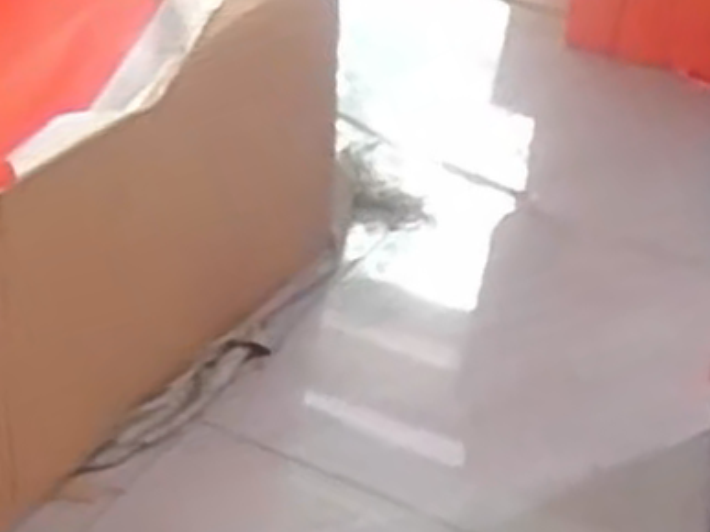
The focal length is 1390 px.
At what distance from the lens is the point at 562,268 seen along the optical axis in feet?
5.540

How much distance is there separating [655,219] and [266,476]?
0.708 meters

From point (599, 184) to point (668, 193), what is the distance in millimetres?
102

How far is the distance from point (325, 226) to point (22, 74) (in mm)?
525

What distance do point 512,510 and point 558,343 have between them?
292mm

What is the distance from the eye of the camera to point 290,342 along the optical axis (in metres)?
1.492

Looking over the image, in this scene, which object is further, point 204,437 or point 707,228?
point 707,228

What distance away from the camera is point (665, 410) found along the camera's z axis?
4.741 feet

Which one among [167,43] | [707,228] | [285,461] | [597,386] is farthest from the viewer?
[707,228]

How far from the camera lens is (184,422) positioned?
1354mm

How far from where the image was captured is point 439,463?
1370 mm

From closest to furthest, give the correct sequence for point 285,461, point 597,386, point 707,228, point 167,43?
point 167,43 → point 285,461 → point 597,386 → point 707,228

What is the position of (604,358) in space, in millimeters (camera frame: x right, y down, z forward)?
(269, 100, 1533)

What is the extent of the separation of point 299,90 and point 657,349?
48.6 cm

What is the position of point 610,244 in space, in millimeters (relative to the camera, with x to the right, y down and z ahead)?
(312, -26, 1742)

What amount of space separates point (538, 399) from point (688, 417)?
0.494ft

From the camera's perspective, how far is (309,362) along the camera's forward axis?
1454 millimetres

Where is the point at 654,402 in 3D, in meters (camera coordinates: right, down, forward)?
(0.305, 0.140, 1.456)

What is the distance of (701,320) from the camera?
157.5cm

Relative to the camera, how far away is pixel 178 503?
1270mm

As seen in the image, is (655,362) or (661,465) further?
(655,362)

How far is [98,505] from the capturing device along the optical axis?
4.102 ft
